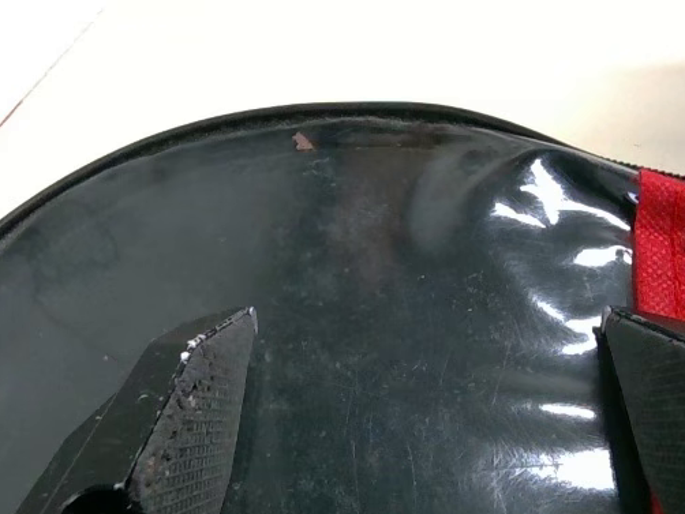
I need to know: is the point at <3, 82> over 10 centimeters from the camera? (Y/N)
Y.
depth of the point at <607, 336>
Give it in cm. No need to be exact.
10 centimeters.
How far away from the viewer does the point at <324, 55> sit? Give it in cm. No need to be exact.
20 centimeters.
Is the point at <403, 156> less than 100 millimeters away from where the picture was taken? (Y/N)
N.
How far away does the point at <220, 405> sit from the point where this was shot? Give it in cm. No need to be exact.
9 centimeters.
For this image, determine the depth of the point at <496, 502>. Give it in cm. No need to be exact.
8 centimeters.
